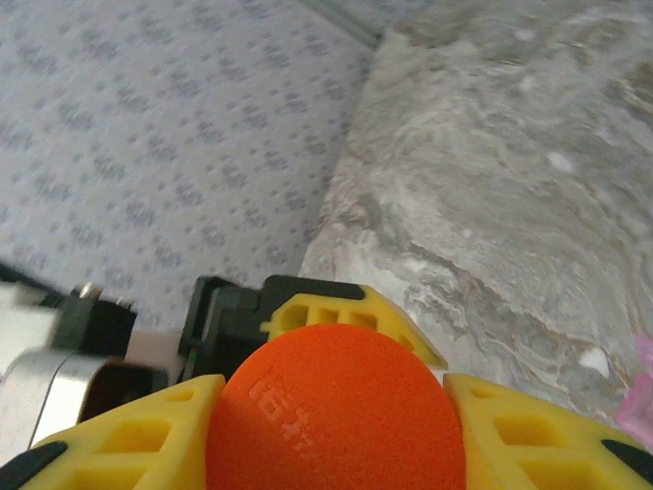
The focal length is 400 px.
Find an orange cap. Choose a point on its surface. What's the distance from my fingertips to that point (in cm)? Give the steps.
Where the fingertips would meet: pixel (332, 396), depth ≈ 9.3 cm
Orange cap: pixel (332, 407), depth ≈ 7.2 cm
Forward = object depth - fingertip depth = 7.2 - 9.3 = -2.1 cm
Right of the fingertips ≈ 0.0 cm
Down from the fingertips ≈ -0.6 cm
Distance = √(forward² + right² + down²) = √((-2.1)² + 0.0² + (-0.6)²) = 2.2 cm
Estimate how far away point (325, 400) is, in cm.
7.2
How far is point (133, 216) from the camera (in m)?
0.669
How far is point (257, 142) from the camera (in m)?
0.741
